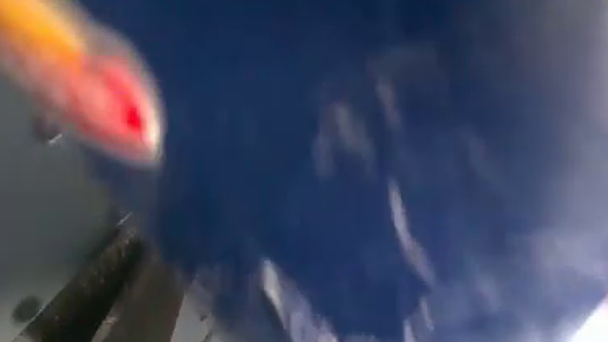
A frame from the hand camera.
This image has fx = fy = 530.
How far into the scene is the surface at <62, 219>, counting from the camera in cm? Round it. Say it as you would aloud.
Eleven centimetres.
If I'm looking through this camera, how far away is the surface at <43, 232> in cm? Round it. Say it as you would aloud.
Eleven centimetres.
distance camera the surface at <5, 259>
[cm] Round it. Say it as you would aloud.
Ten centimetres.
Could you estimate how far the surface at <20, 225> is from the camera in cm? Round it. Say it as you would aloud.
Ten centimetres.
